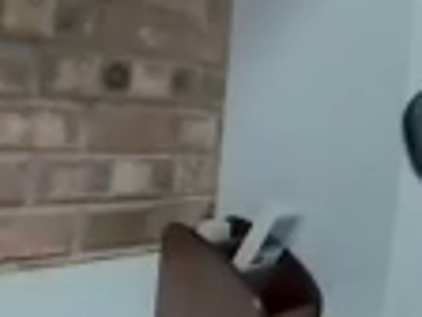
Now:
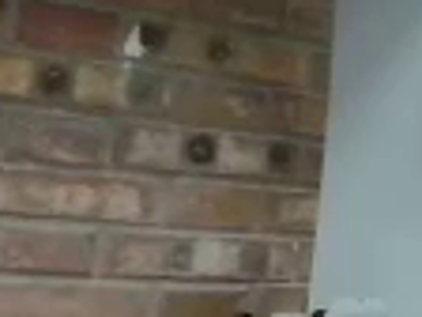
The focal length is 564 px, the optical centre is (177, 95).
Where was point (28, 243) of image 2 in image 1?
out of view
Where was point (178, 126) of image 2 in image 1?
[98, 54]
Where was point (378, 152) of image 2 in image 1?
[285, 76]
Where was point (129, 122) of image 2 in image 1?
[55, 51]
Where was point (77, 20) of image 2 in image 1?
out of view
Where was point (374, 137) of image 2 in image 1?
[281, 63]
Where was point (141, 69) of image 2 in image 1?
out of view
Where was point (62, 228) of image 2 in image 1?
out of view
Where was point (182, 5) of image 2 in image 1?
out of view
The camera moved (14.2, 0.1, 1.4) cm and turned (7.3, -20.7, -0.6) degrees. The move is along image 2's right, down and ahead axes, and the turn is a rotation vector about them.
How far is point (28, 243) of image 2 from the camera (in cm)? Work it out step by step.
Match in image 1: out of view, so can't triangulate
Estimated depth ≈ 56.4 cm
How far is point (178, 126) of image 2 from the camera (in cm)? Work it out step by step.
Match in image 1: (98, 54)
Lens distortion: small
Without the rotation = (98, 54) rotated by (-7.3, 20.7, 0.6) degrees = (305, 127)
Disparity in x = 305 − 178 = 127 px
Pixels from centre = 305 − 177 = 128 px
Depth = (focal length × move right − pixels from centre × move ahead) / disparity = (564 × 14.2 − 128 × 1.4) / 127 = (8008.8 − 179.2) / 127 = 7829.6 / 127 = 61.7 cm
